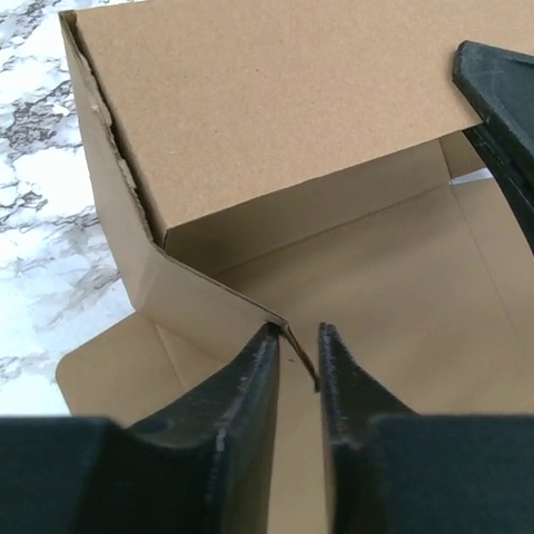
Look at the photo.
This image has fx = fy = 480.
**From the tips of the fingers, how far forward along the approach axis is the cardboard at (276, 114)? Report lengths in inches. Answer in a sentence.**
Along the gripper's pointing direction, the cardboard at (276, 114) lies ahead of the fingertips by 1.3 inches.

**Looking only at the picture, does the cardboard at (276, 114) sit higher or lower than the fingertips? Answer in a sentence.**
The cardboard at (276, 114) is higher in the picture.

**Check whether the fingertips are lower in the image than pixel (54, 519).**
No.

